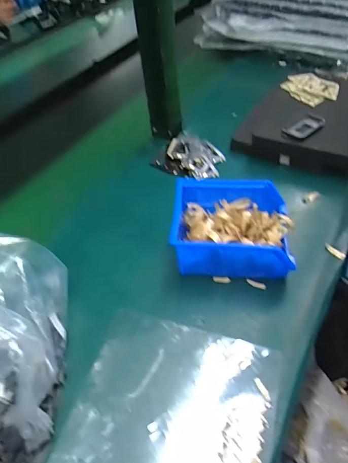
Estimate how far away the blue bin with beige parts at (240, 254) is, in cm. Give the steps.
Opposite edges: (169, 242), (286, 242)
Real size ≈ 14.5 cm
Size in pixels = 286 − 169 = 117 px
Focal length ≈ 350 px
Depth = focal length × real size ÷ size in pixels = 350 × 14.5 ÷ 117 = 43.4 cm
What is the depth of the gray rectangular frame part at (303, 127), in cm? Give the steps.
Opposite edges: (288, 137), (322, 118)
Real size ≈ 6.3 cm
Size in pixels = √((322 − 288)² + (137 − 118)²) = 39 px
Depth = focal length × real size ÷ size in pixels = 350 × 6.3 ÷ 39 = 56.5 cm
